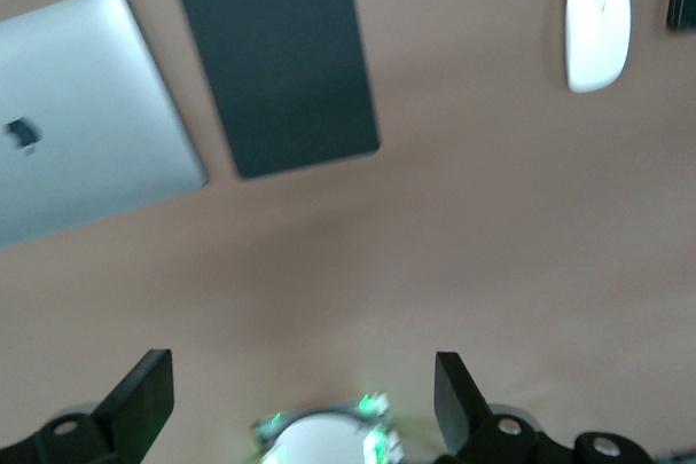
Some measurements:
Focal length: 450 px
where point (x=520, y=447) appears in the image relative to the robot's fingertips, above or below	Below.
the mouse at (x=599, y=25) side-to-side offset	Right 27.2 cm.
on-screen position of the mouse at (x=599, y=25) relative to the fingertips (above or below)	Above.
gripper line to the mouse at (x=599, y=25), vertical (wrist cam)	Up 20.3 cm.
